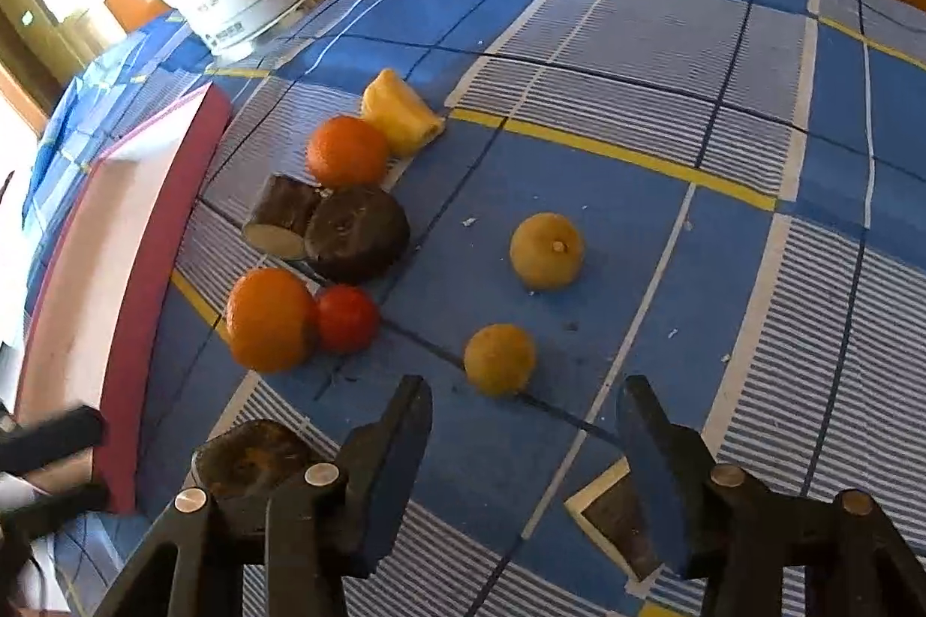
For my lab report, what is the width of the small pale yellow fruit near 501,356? Approx. 23 mm.
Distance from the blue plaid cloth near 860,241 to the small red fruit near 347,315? Approx. 202 mm.
